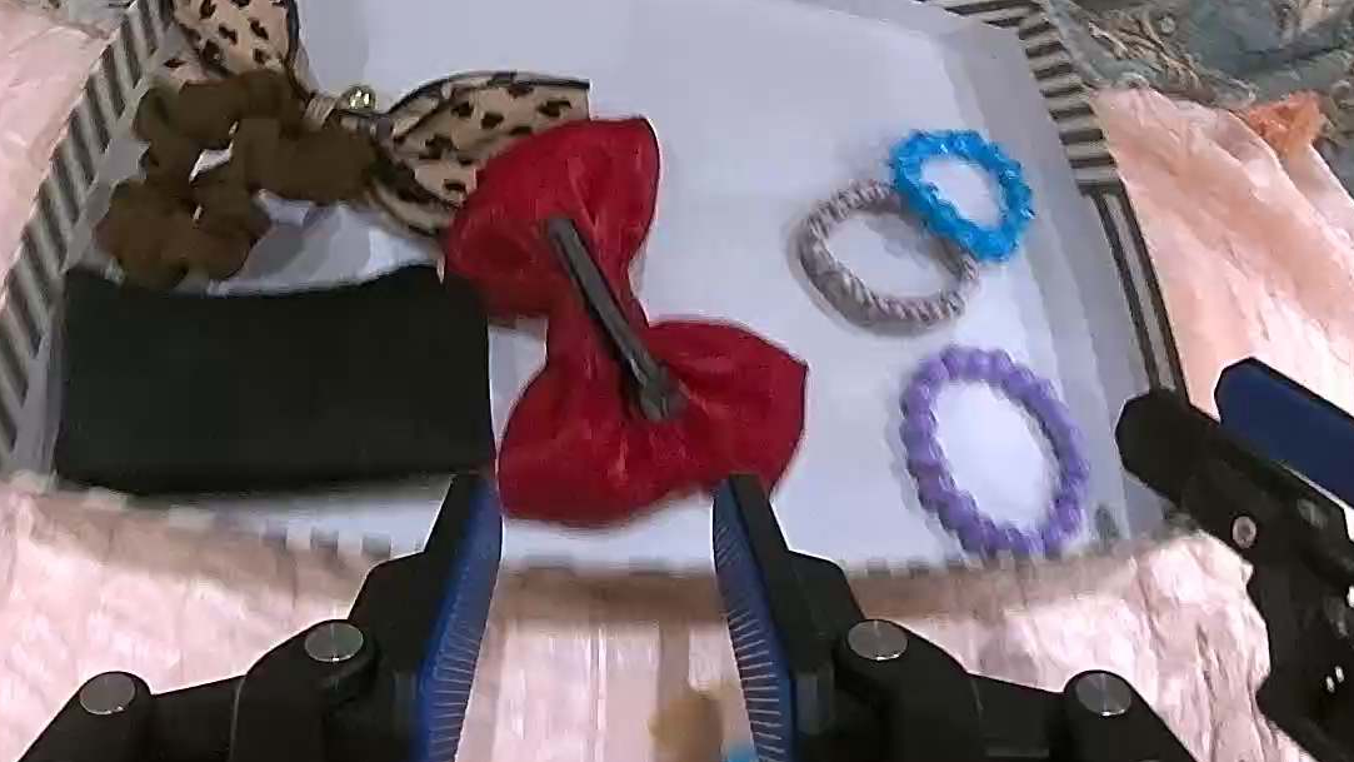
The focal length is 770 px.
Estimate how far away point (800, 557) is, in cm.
9.5
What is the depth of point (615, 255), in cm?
19.1
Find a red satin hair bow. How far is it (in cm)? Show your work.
Position in the image: (633, 416)
Edge pixels: (578, 121), (668, 497)
Apparent size = sqrt((668 - 578)**2 + (497 - 121)**2) = 387 px
Physical size ~ 9.7 cm
Distance = focal length * physical size / apparent size = 770 * 9.7 / 387 = 19.3 cm
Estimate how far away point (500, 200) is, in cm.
18.8
